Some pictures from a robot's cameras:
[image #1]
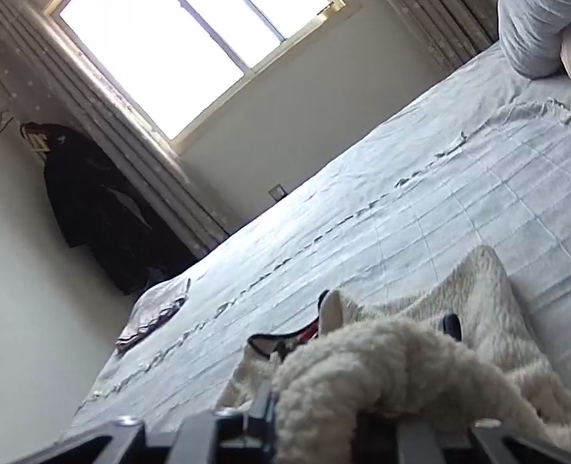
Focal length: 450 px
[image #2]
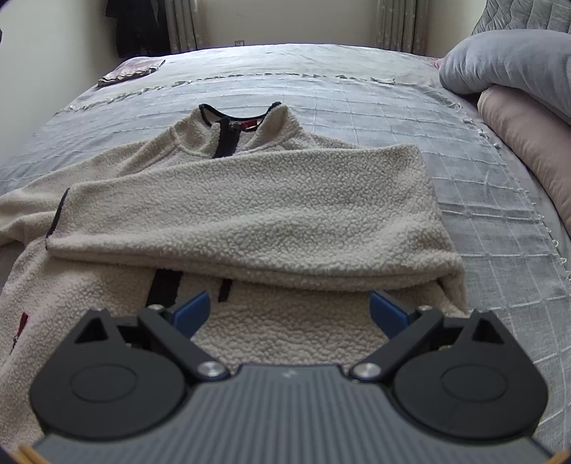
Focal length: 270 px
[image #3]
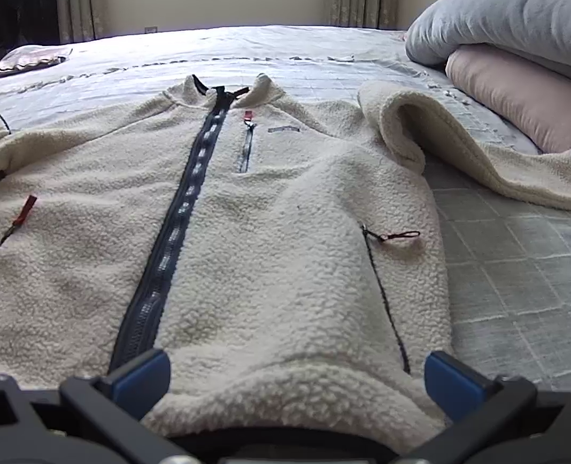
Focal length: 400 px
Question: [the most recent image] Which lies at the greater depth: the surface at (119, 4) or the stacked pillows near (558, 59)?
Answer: The more distant is the surface at (119, 4).

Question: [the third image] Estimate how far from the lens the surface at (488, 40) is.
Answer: Around 71 cm.

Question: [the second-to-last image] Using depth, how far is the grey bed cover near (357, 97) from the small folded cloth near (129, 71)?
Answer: Just about 108 cm.

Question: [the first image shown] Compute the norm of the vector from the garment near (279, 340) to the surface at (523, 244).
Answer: Looks like 35 cm.

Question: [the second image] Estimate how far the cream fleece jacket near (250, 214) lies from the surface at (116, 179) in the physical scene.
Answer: Best guess: 21 cm.

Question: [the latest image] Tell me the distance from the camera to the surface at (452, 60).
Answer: Somewhere near 87 cm.

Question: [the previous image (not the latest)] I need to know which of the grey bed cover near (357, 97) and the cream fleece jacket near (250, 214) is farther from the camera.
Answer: The grey bed cover, it's more distant.

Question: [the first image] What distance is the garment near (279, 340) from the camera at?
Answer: 61 cm, roughly.

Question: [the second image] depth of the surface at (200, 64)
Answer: The camera is 89 cm from the surface at (200, 64).

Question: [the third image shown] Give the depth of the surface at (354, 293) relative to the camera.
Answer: The camera is 23 cm from the surface at (354, 293).

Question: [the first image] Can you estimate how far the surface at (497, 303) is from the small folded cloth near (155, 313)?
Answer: They're about 131 cm apart.

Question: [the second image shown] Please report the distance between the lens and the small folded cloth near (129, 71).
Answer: It's roughly 92 cm from the lens.

